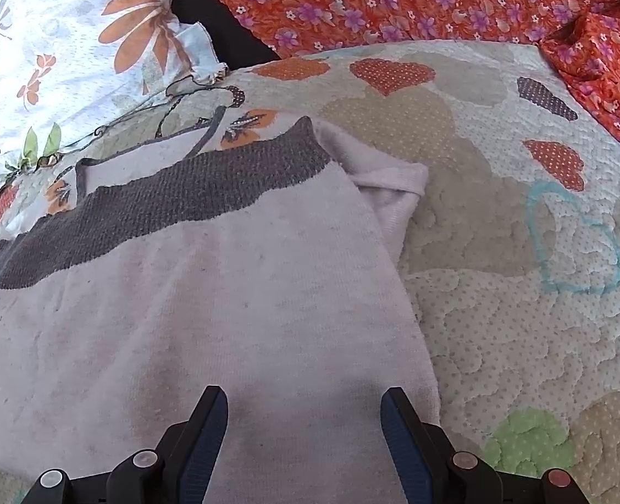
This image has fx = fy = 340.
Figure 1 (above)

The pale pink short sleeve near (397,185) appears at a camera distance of 18.2 cm.
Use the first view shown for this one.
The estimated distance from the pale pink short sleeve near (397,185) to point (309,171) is 4.9 cm.
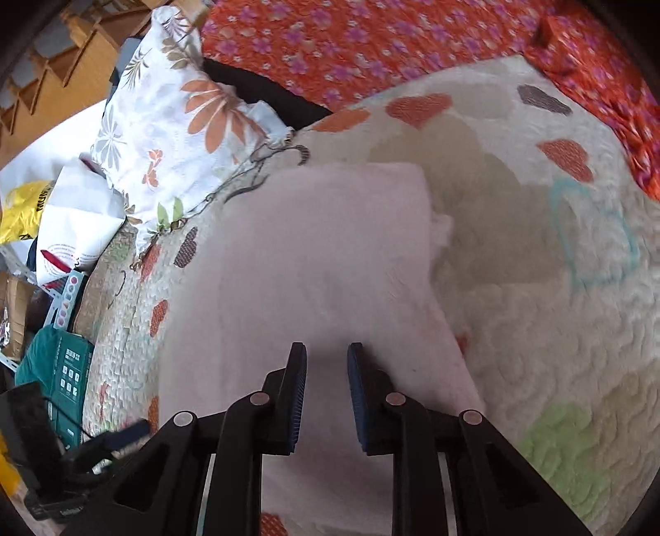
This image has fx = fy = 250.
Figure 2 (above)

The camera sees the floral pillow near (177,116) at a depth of 29.3 cm.
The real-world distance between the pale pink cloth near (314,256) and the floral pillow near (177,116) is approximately 37.4 cm.
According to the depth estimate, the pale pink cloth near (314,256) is 15.7 cm from the camera.
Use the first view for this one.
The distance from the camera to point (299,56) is 40.0 cm.
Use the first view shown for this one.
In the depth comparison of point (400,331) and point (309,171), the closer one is point (400,331).
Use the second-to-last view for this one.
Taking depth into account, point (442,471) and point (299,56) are 46.5 cm apart.
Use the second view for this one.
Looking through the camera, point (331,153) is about 26.9 cm away.
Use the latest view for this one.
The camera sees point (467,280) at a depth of 14.3 cm.
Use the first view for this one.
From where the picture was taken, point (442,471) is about 6.5 cm away.
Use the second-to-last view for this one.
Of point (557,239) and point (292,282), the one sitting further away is point (557,239).
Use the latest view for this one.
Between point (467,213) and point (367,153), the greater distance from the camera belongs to point (367,153).
